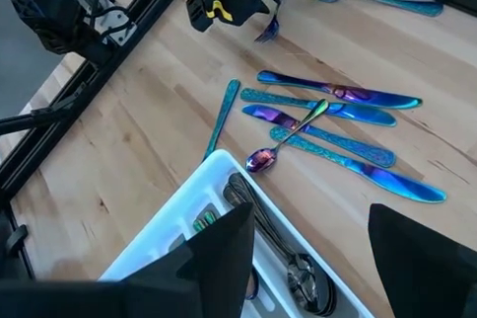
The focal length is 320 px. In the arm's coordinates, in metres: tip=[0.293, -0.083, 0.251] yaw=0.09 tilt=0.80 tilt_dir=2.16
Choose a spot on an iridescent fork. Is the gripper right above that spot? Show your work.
Iridescent fork: at (420, 6)
Spot straight below the gripper: (404, 250)
Offset right in the image ≈ 0.051 m
Offset up in the image ≈ 0.296 m
Image right, in the arm's axes = (cos(yaw), sin(yaw)) = (cos(0.09), sin(0.09)) = (0.996, 0.090)
Image up, in the arm's axes = (-sin(yaw), cos(yaw)) = (-0.090, 0.996)
Move = offset right × image right + offset up × image up = 0.051 × (0.996, 0.090) + 0.296 × (-0.090, 0.996) = (0.024, 0.299) m
Goal = tip + move = (0.293, -0.083) + (0.024, 0.299) = (0.317, 0.216) m
Distance to move = √(0.024² + 0.299²) = 0.300 m
Lined up (within 0.02 m)? 0.300 ≥ 0.02, so no
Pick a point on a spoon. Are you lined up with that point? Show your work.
Spoon: at (262, 158)
Spot straight below the gripper: (404, 250)
Offset right in the image ≈ -0.163 m
Offset up in the image ≈ 0.119 m
Image right, in the arm's axes = (cos(yaw), sin(yaw)) = (cos(0.09), sin(0.09)) = (0.996, 0.090)
Image up, in the arm's axes = (-sin(yaw), cos(yaw)) = (-0.090, 0.996)
Move = offset right × image right + offset up × image up = -0.163 × (0.996, 0.090) + 0.119 × (-0.090, 0.996) = (-0.173, 0.104) m
Goal = tip + move = (0.293, -0.083) + (-0.173, 0.104) = (0.120, 0.021) m
Distance to move = √((-0.173)² + 0.104²) = 0.202 m
Lined up (within 0.02 m)? 0.202 ≥ 0.02, so no
